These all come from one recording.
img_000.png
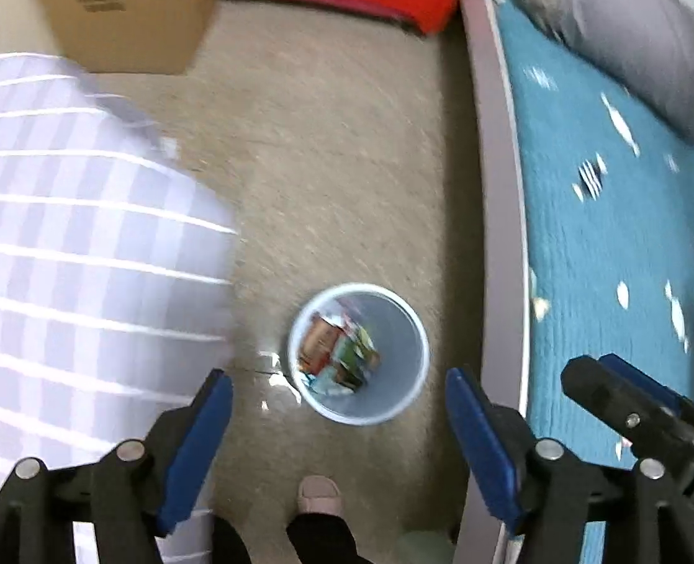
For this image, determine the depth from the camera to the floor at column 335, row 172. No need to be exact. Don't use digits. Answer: nine hundred ninety-four millimetres
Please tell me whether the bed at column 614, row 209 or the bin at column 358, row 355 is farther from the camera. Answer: the bin
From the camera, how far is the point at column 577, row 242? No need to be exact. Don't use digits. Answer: six hundred three millimetres
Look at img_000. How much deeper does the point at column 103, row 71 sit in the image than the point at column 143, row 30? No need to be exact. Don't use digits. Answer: one hundred thirty-two millimetres
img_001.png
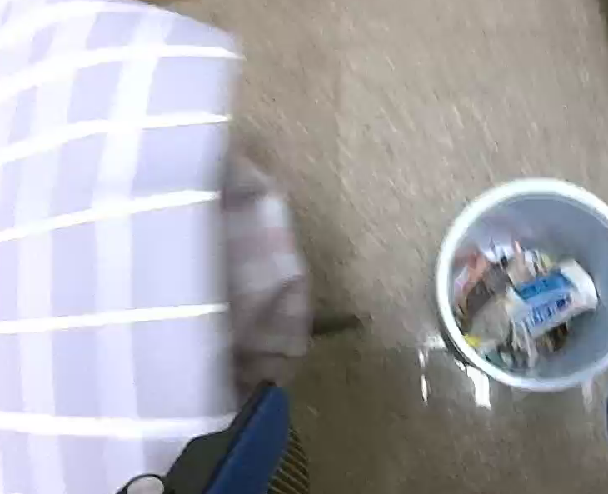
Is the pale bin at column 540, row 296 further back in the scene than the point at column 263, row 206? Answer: yes
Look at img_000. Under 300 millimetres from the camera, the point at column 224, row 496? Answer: no
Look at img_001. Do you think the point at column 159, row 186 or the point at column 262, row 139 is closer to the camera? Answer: the point at column 159, row 186
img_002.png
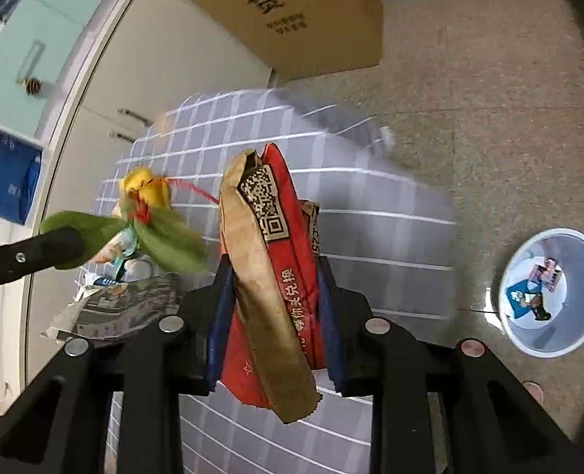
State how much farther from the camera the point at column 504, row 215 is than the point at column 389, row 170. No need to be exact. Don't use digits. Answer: five hundred one millimetres
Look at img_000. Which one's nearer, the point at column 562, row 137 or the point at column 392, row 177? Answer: the point at column 562, row 137
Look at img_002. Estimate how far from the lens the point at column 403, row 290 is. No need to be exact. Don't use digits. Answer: two hundred millimetres
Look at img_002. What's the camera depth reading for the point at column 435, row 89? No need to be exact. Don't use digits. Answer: eight hundred ninety-two millimetres
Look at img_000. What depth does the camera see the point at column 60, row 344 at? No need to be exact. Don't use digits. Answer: one hundred sixty-four millimetres
